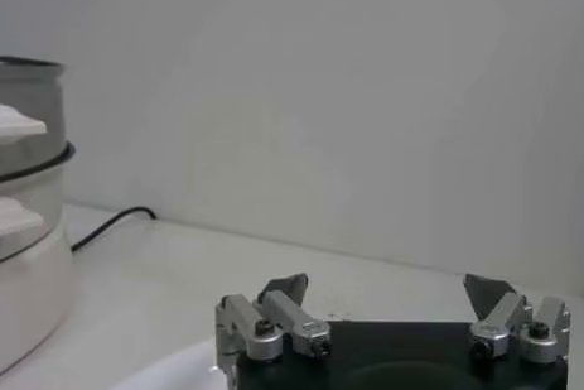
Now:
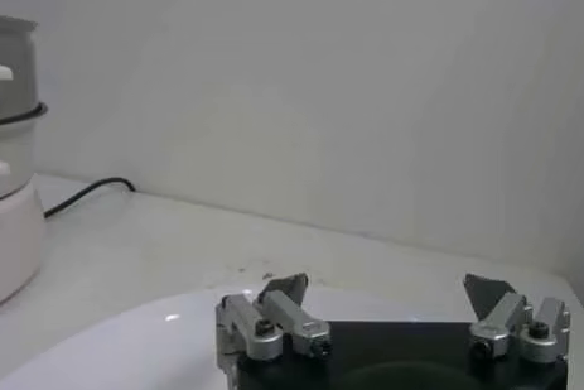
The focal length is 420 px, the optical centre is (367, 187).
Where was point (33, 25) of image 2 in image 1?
[60, 69]
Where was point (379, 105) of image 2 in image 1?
[400, 130]
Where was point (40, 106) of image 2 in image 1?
[68, 147]
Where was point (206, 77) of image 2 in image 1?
[225, 106]
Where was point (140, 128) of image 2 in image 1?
[161, 156]
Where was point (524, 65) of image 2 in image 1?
[547, 86]
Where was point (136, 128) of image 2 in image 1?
[157, 156]
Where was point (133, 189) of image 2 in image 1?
[154, 218]
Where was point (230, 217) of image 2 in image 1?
[252, 245]
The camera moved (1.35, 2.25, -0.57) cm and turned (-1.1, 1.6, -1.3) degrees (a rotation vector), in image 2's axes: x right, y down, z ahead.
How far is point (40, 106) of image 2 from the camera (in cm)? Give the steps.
Same point in image 1: (68, 147)
Lens distortion: small
With the camera's turn undone = (68, 147) rotated by (1.1, -1.6, 1.3) degrees = (50, 131)
Shift in y = 131 - 106 = 25 px
Pixels from centre = 131 - 187 = -56 px
Depth = (focal length * move down - pixels from centre * move ahead) / shift = (420 * 2.25 - (-56) * (-0.57)) / 25 = (945 - 31.92) / 25 = 913.08 / 25 = 36.5 cm
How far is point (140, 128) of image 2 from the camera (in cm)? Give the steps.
Same point in image 1: (161, 156)
Lens distortion: small
With the camera's turn undone = (161, 156) rotated by (1.1, -1.6, 1.3) degrees = (147, 143)
Shift in y = 143 - 128 = 15 px
Pixels from centre = 143 - 187 = -44 px
Depth = (focal length * move down - pixels from centre * move ahead) / shift = (420 * 2.25 - (-44) * (-0.57)) / 15 = (945 - 25.08) / 15 = 919.92 / 15 = 61.3 cm
